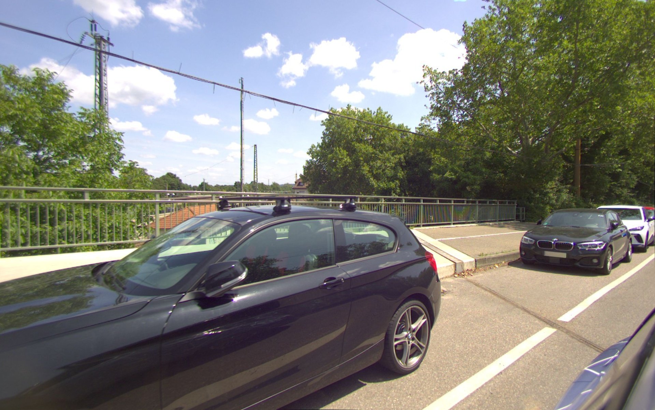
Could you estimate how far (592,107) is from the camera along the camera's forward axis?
22828 mm

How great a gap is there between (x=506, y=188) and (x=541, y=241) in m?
18.6

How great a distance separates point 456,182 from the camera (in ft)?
68.1

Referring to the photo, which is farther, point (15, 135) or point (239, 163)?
point (239, 163)

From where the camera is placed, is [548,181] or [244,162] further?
[244,162]

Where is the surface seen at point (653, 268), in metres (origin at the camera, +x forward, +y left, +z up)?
(8.04, -7.85, -1.54)

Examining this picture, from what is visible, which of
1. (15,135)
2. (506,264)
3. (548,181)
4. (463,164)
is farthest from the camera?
(548,181)

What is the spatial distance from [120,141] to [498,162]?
2377 centimetres

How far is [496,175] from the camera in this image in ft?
77.5

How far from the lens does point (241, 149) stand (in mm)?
55690

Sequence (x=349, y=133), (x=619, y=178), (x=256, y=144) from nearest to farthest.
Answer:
(x=619, y=178) < (x=349, y=133) < (x=256, y=144)

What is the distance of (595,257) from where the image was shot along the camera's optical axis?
7.32 m

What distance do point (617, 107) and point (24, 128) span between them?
3024 centimetres

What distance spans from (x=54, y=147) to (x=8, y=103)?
1618 mm

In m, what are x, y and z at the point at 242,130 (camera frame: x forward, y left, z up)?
(55.70, 13.34, 11.12)

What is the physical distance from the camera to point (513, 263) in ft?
27.4

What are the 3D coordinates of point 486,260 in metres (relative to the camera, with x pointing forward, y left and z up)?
(7.98, -3.85, -1.35)

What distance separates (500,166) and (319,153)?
36.7 meters

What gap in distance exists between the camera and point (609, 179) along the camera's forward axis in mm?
34015

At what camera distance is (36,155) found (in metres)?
11.5

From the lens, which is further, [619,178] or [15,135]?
[619,178]

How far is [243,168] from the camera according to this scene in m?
55.9

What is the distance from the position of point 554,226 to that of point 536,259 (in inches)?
41.9
